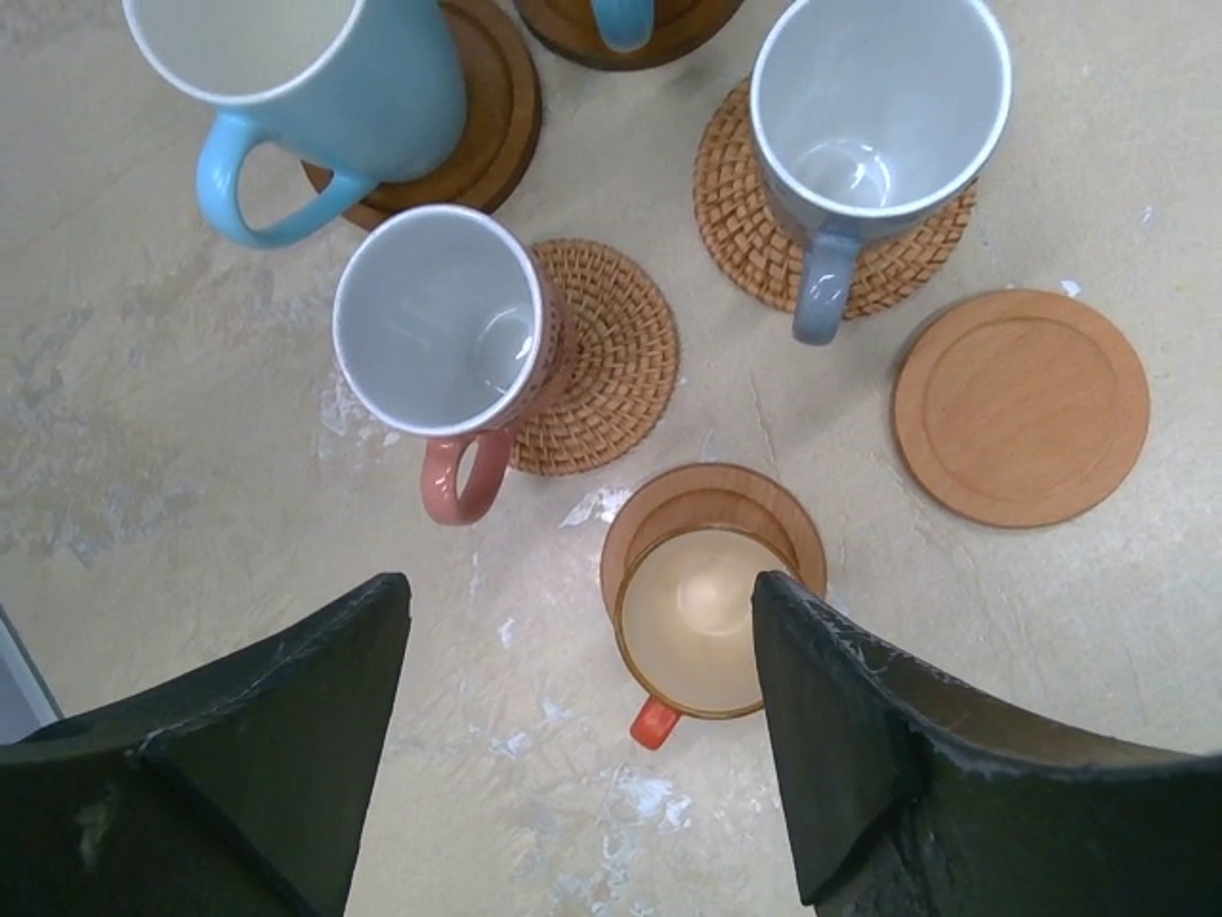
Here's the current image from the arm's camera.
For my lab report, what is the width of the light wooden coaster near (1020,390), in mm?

About 90 mm.

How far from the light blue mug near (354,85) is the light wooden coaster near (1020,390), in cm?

25.4 cm

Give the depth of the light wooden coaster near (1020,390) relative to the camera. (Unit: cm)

About 27.7 cm.

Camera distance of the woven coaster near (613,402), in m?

Its depth is about 0.304 m.

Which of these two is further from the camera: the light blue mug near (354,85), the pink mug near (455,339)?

I think the pink mug.

